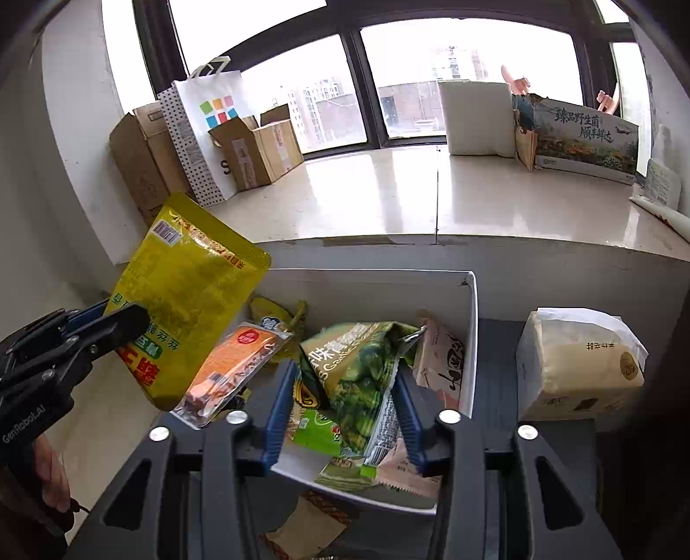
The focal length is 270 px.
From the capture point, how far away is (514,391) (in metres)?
0.236

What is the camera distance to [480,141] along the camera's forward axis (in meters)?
0.484

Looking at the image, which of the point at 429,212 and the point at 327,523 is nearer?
the point at 327,523

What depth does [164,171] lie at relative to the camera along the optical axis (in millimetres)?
577

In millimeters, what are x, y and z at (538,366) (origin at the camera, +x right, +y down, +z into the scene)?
(176, 74, 187)

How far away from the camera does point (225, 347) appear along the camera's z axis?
276 mm

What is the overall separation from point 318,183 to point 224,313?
0.463 meters

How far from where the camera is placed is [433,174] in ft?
1.465

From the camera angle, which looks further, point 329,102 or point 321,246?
point 329,102

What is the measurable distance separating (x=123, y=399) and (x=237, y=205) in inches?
32.07

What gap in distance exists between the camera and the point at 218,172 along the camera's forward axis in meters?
0.642

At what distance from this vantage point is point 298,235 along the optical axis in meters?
0.358

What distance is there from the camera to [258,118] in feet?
2.517

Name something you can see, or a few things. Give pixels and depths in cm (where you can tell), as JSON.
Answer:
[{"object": "box", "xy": [469, 344]}, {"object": "cream paper-wrapped package", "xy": [581, 366]}, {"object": "green pea snack bag", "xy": [358, 371], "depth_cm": 10.2}]

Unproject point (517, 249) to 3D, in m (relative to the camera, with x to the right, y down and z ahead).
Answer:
(0.190, -0.036, 0.252)

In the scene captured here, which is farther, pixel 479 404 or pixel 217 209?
pixel 217 209

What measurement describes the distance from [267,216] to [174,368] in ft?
1.231

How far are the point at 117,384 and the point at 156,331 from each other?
105.0 cm
